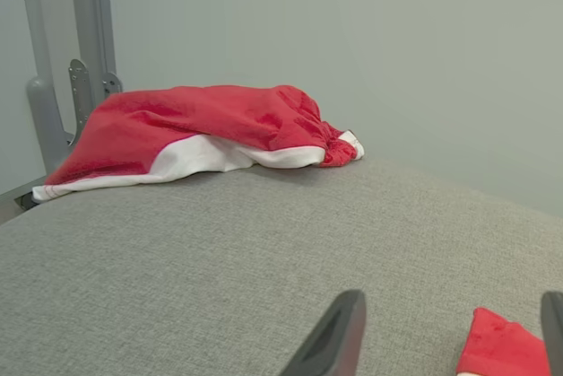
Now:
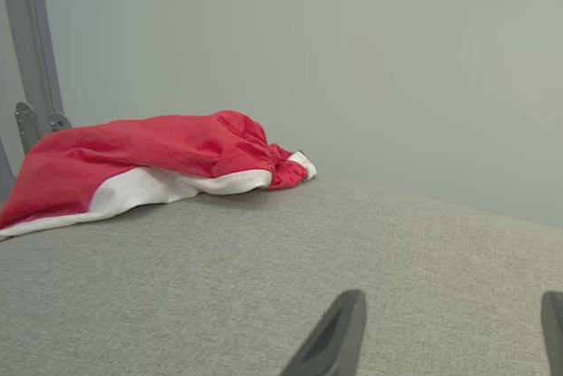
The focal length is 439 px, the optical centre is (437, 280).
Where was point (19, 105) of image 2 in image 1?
[73, 62]
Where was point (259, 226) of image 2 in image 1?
[311, 202]
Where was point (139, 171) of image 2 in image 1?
[200, 138]
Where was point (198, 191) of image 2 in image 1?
[253, 162]
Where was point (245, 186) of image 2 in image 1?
[300, 161]
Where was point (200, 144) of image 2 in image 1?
[260, 117]
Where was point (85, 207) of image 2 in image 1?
[146, 169]
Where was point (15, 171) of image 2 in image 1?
[69, 128]
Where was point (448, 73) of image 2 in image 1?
[498, 63]
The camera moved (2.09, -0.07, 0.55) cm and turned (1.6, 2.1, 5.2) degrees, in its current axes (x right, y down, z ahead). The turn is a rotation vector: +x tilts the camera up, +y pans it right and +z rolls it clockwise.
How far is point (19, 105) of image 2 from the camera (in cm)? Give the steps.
Match in image 1: (73, 62)
Lens distortion: too large to triangulate
Estimated depth ~ 65.3 cm
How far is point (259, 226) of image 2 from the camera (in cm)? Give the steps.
Match in image 1: (311, 202)
Lens distortion: small
Corrected for the turn = (311, 202) rotated by (-1.6, -2.1, -5.2) degrees = (288, 226)
Parallax in x = 288 - 259 = 29 px
Pixels from centre = 288 - 437 = -149 px
Depth = (focal length * move right - pixels from centre * move ahead) / parallax = (439 * 2.09 - (-149) * 0.55) / 29 = (917.51 - (-81.95)) / 29 = 999.46 / 29 = 34.5 cm
